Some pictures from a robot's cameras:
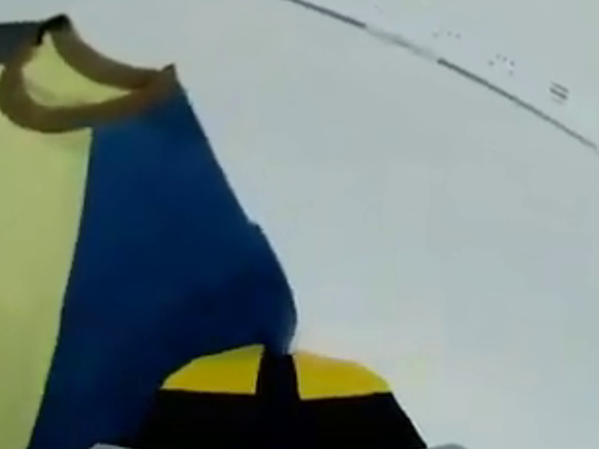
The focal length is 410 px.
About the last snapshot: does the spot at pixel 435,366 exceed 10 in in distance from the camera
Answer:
No
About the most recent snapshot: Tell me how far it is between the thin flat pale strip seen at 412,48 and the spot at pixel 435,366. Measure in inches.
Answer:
7.6 in
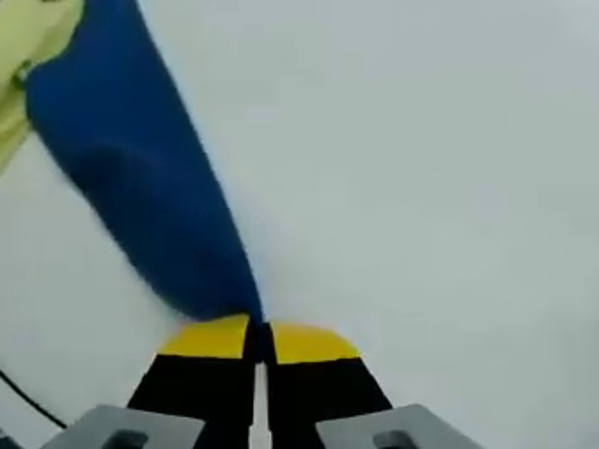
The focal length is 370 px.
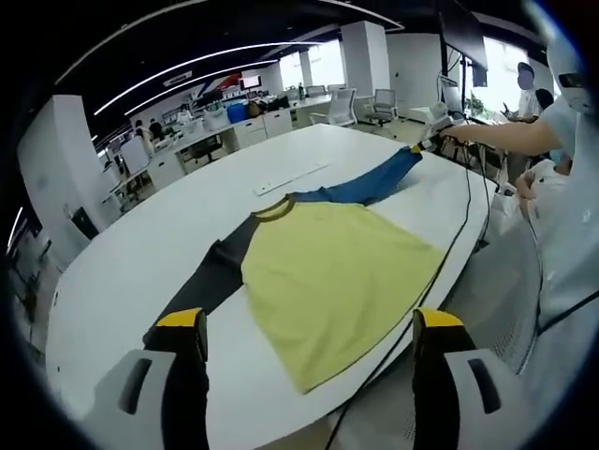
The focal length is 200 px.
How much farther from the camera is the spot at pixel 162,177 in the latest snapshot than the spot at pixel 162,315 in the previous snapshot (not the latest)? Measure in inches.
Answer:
63.4 in
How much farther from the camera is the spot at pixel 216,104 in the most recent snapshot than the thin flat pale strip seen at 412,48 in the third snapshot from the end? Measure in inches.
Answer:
172.5 in
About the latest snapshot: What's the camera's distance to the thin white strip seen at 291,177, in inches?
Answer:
26.9 in
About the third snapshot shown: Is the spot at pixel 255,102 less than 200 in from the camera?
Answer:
Yes
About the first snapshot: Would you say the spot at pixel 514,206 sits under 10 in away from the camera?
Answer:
Yes
